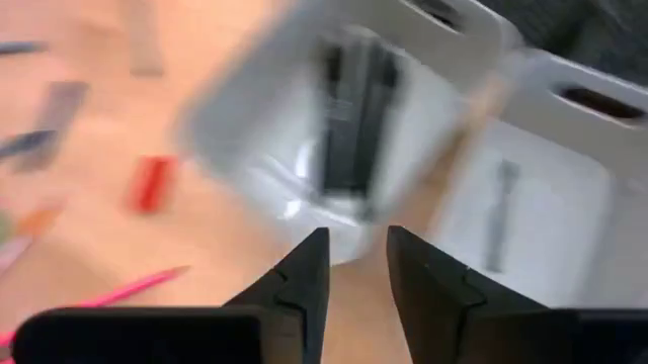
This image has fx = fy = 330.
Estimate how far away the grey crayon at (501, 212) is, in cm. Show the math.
Actual size: about 9.0 cm
Edge pixels: (492, 271), (509, 162)
Size in pixels = sqrt((509 - 492)^2 + (271 - 162)^2) = 110 px
Depth = focal length * actual size / size in pixels = 330 * 9.0 / 110 = 27.0 cm
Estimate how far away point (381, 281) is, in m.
0.26
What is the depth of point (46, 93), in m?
0.30
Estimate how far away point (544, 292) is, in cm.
24.9
